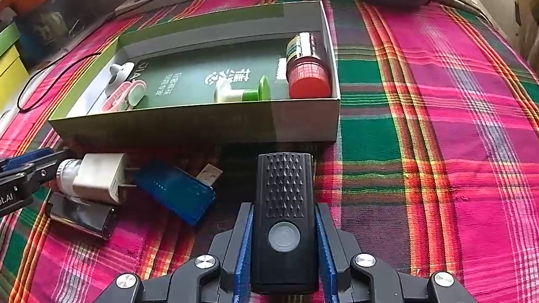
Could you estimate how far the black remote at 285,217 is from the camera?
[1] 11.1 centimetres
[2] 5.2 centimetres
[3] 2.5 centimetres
[1] 11.1 centimetres
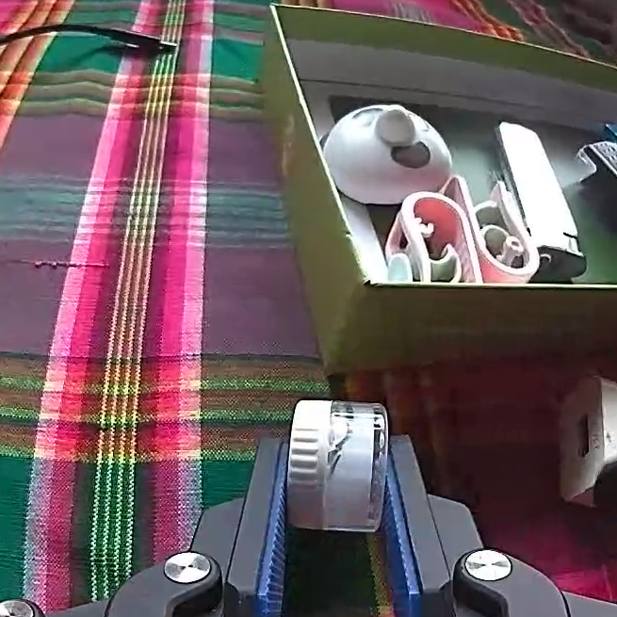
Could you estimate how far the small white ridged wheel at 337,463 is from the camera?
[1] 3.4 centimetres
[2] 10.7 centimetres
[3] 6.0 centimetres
[2] 10.7 centimetres
